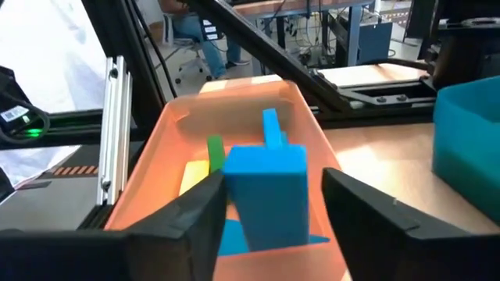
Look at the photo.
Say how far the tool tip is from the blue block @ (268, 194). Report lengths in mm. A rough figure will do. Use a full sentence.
The straight-line distance between the gripper tips and the blue block @ (268, 194) is 11 mm.
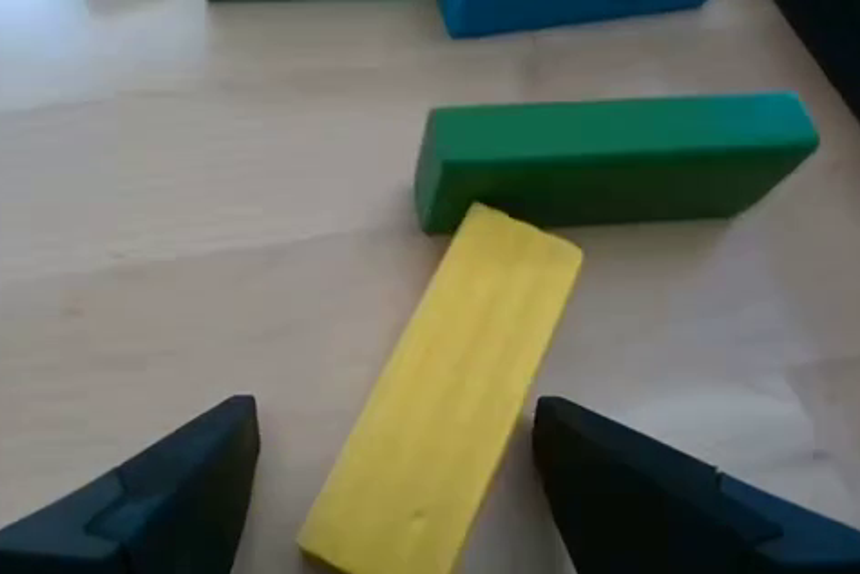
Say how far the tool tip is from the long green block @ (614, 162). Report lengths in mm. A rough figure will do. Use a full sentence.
The straight-line distance between the gripper tips and the long green block @ (614, 162) is 65 mm.
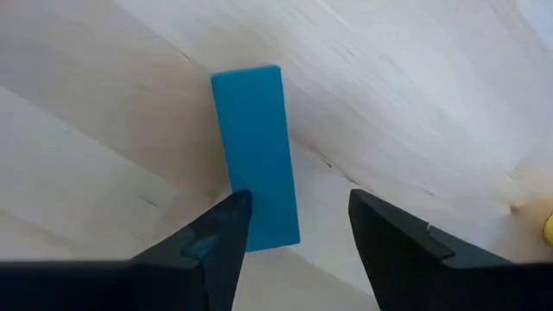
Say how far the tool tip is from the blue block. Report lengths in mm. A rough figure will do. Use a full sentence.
The straight-line distance between the gripper tips and the blue block is 28 mm.
